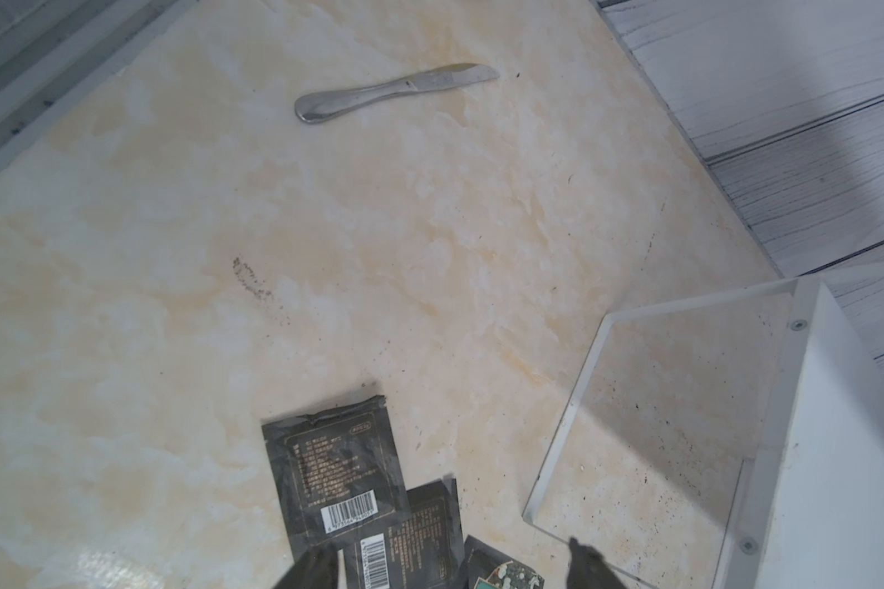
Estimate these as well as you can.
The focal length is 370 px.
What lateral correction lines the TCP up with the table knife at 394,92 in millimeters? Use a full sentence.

Measured left/right from the fingertips, the table knife at 394,92 sits 33 mm left.

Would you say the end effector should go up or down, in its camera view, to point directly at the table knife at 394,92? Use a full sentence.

For pointing at the table knife at 394,92, the required shift in the wrist image is up.

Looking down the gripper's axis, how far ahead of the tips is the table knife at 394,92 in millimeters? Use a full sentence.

In the pointing direction, the distance still to close between the jaws and the table knife at 394,92 is 279 mm.

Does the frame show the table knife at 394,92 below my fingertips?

No.

